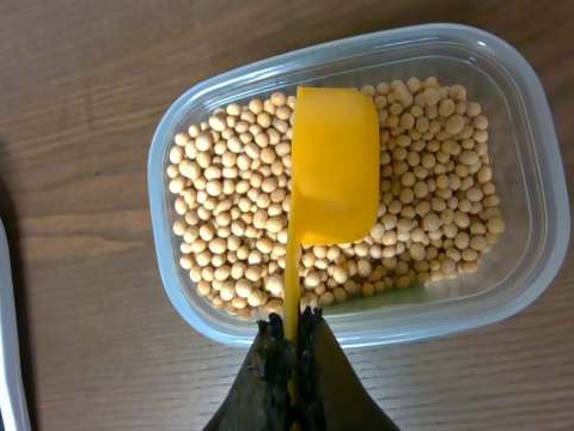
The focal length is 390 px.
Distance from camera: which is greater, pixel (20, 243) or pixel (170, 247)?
My answer is pixel (20, 243).

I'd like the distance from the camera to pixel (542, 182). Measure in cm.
Depth: 14.0 centimeters.

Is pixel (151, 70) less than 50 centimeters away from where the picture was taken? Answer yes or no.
Yes

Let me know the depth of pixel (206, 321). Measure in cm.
Around 16.2 centimeters.

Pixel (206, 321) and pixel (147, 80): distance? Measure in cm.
I get 17.3 centimeters.

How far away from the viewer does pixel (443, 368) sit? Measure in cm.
Approximately 20.9 centimeters.

